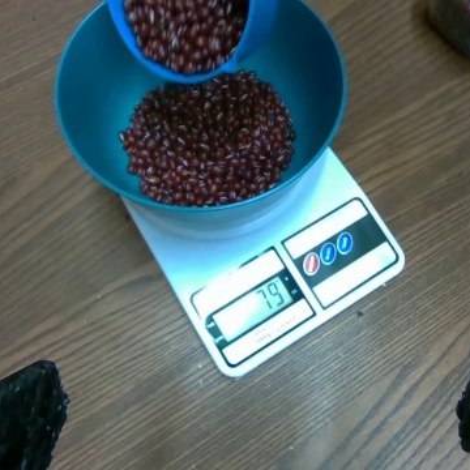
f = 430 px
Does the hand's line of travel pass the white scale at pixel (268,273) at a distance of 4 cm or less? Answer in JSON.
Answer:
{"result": false}
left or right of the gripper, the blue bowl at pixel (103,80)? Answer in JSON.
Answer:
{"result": "left"}
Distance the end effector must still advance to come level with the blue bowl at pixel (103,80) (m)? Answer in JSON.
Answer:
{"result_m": 0.223}
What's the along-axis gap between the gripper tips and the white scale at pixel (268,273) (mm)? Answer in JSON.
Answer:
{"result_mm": 182}
